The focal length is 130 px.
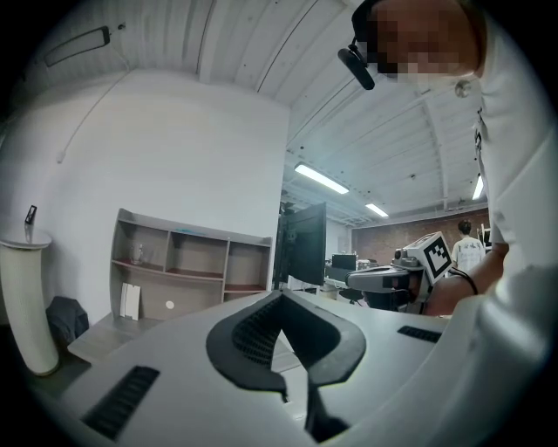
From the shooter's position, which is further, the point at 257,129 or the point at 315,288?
the point at 315,288

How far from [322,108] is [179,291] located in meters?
2.23

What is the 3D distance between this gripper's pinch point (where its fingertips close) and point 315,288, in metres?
4.49

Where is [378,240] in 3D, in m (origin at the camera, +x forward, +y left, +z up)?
(4.111, -3.645, -0.597)

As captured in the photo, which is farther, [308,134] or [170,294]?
[308,134]

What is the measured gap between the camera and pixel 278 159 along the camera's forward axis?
3.569 ft

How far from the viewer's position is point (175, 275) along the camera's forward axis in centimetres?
53.7

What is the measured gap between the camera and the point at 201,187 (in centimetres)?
76.8

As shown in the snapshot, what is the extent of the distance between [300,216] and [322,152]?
1.40 metres

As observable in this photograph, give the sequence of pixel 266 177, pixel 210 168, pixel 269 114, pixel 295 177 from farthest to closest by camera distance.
pixel 295 177, pixel 269 114, pixel 266 177, pixel 210 168

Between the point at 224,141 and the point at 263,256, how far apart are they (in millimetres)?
907

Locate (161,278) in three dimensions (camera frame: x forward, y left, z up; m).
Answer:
(0.583, 0.684, -0.320)

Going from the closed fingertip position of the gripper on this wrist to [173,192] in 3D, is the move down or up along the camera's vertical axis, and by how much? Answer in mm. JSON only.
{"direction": "up", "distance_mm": 251}

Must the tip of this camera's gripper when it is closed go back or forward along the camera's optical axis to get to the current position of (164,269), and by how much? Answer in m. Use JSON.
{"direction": "forward", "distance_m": 0.400}

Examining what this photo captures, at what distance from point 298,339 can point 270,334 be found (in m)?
0.02

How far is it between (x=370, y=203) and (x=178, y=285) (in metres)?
3.60

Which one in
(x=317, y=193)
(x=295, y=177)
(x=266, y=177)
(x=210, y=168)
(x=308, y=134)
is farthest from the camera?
(x=317, y=193)

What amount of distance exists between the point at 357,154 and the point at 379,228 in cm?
361.0

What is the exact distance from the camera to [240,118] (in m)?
0.96

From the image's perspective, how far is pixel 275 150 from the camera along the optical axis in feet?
3.57

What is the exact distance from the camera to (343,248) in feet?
15.98

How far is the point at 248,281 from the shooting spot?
0.83 metres

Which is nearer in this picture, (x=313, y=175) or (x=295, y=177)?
(x=313, y=175)

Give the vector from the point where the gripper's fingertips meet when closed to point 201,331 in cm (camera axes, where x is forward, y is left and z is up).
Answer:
(-6.1, 4.6, 0.0)

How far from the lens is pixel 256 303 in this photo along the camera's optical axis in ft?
0.28

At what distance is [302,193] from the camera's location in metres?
3.10

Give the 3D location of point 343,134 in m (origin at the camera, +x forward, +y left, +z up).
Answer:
(1.556, -0.917, 1.293)
